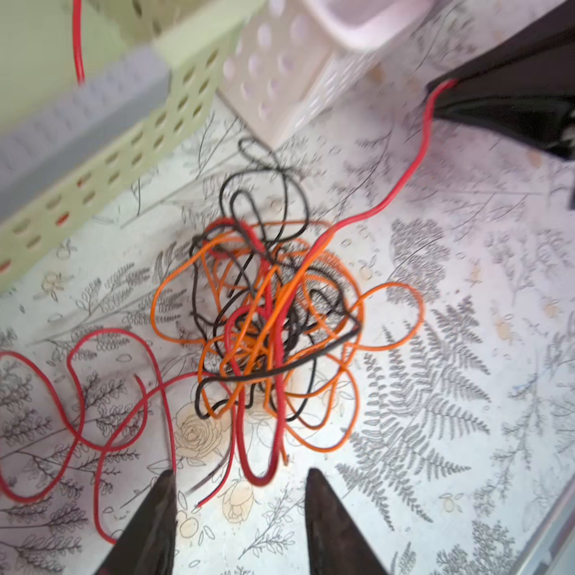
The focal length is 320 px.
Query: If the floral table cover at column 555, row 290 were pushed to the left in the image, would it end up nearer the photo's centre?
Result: Yes.
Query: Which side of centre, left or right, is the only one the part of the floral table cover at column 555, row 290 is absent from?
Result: Left.
